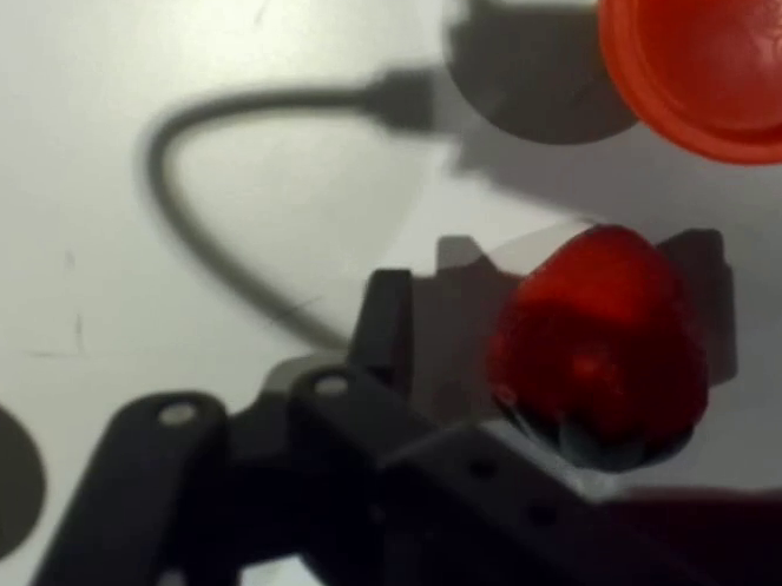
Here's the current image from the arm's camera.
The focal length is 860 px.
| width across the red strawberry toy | 1.8in |
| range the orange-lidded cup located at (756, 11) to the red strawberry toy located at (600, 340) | 2.6in |
